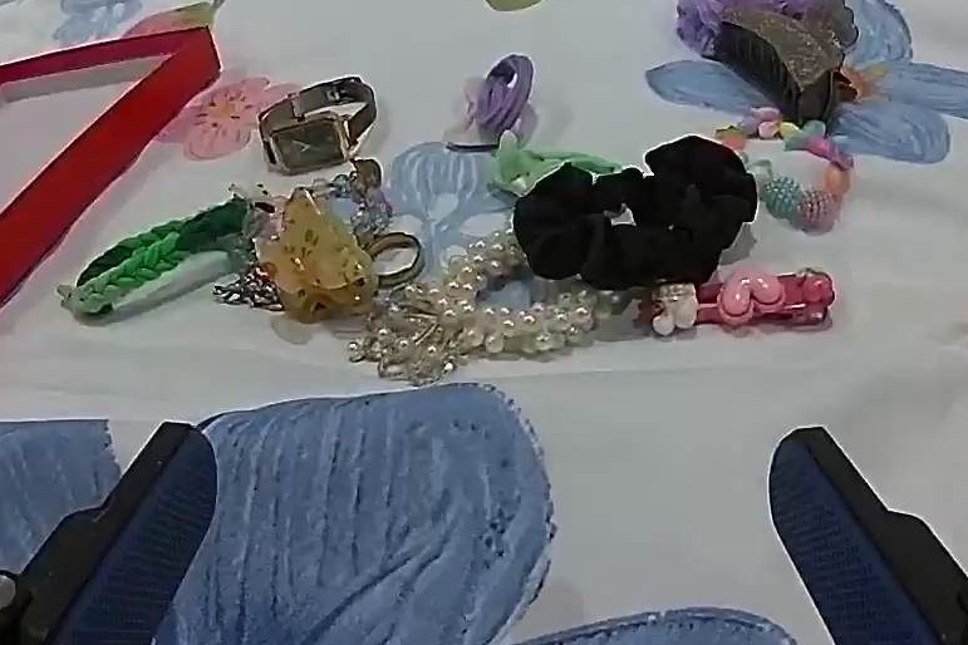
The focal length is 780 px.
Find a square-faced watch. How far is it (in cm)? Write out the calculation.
Position in the image: (315, 127)
Edges: (261, 142), (376, 112)
Apparent size = √((376 - 261)² + (142 - 112)²) = 119 px
Physical size ≈ 5.4 cm
Distance = focal length · physical size / apparent size = 780 · 5.4 / 119 = 35.4 cm
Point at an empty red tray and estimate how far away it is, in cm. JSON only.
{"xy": [45, 225], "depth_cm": 30.3}
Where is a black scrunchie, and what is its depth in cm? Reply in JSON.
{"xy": [635, 225], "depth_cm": 24.0}
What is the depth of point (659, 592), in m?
0.156
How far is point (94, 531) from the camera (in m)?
0.081
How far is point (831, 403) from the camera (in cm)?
19.2
